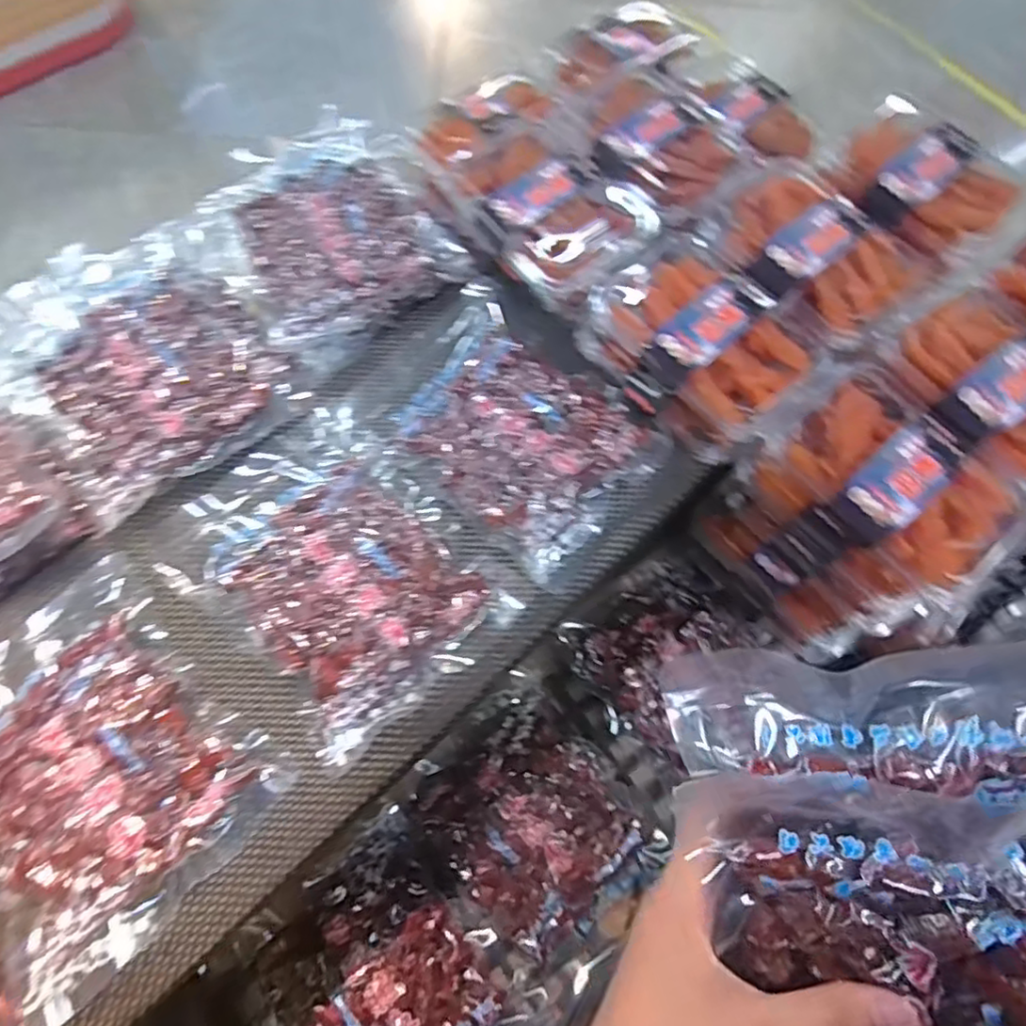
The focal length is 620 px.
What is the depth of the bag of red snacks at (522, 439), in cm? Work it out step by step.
Edges: (445, 364), (615, 521)
Actual span: about 19.4 cm
Span in pixels = sqrt((615 - 445)^2 + (521 - 364)^2) = 231 px
Distance = focal length * actual span / span in pixels = 620 * 19.4 / 231 = 52.1 cm
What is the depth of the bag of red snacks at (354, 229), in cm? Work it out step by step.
Edges: (230, 286), (417, 168)
Actual span: about 21.1 cm
Span in pixels = sqrt((417 - 230)^2 + (286 - 168)^2) = 221 px
Distance = focal length * actual span / span in pixels = 620 * 21.1 / 221 = 59.2 cm
